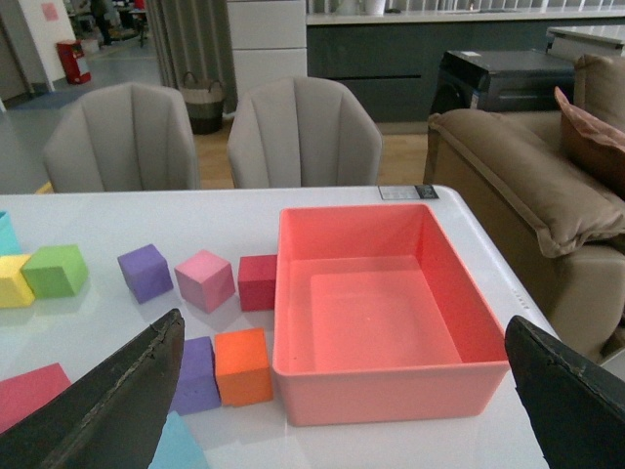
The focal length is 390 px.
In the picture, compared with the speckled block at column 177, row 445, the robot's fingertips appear higher.
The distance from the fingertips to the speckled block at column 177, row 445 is 33.1 centimeters.
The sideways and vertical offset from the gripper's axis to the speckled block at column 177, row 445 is 13.3 centimeters left and 27.1 centimeters down.
